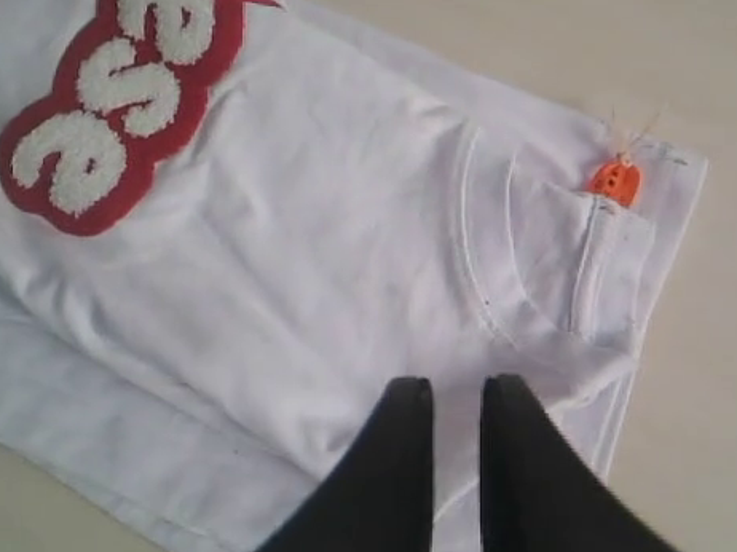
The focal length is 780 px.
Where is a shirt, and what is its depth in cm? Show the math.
Location: (345, 232)
Edge pixels: (127, 524), (389, 36)
Apparent size = sqrt((389 - 127)^2 + (524 - 36)^2) = 554 px
Real size ≈ 23.5 cm
Depth = focal length * real size / apparent size = 780 * 23.5 / 554 = 33.1 cm
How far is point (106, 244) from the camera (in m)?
0.312
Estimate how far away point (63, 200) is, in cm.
31.8
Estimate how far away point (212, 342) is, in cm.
29.5
